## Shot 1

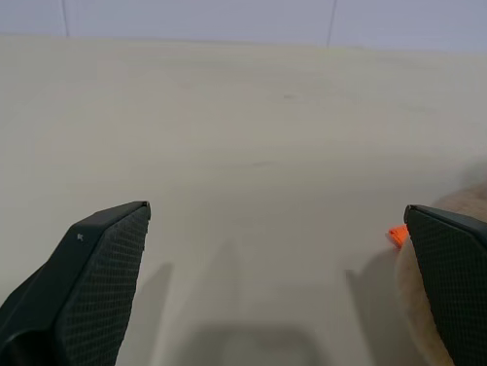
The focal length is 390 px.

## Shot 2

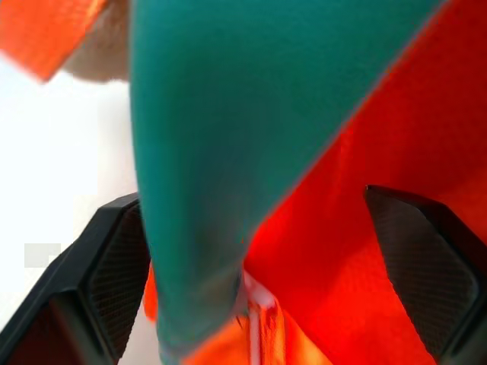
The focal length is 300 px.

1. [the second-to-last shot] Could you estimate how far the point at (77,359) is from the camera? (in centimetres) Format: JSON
{"answer_cm": 6.2}
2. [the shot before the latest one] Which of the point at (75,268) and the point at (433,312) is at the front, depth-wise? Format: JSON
{"answer": "point at (75,268)"}
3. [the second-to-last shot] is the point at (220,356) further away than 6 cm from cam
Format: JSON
{"answer": true}
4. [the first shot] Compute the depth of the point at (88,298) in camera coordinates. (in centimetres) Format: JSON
{"answer_cm": 6.6}
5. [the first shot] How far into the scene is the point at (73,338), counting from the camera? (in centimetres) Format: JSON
{"answer_cm": 6.2}
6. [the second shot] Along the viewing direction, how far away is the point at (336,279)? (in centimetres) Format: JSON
{"answer_cm": 11.1}
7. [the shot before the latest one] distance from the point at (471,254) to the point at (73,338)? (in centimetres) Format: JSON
{"answer_cm": 7.4}
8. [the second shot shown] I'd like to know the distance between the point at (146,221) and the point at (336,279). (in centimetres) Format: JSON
{"answer_cm": 7.4}
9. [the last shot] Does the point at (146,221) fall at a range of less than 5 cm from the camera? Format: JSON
{"answer": false}
